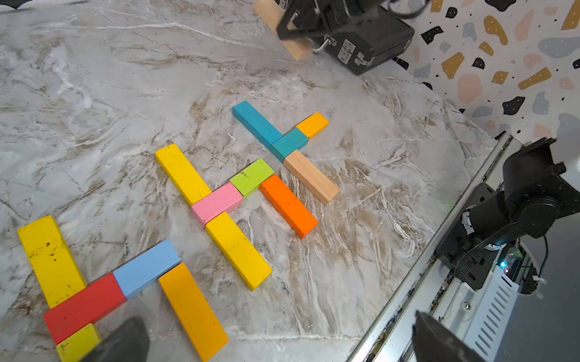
**Is the black case at x=368, y=40 farther from the camera than the surface at x=460, y=241? Answer yes or no.**
yes

**Is the tabletop at x=108, y=74 farther from the camera than the surface at x=115, y=24? Answer yes or no.**
no

**Is the surface at x=437, y=95 farther from the camera than the surface at x=553, y=322? Answer yes or no.**
yes

**Is the surface at x=560, y=54 farther from the camera than the surface at x=382, y=261? Answer yes or no.**
yes

**Estimate the real-world distance between the black case at x=368, y=40 and the tabletop at x=108, y=74.**
Roughly 47.9 cm.

**Estimate the camera's range to the surface at x=388, y=258.**
It's 37.6 cm away.

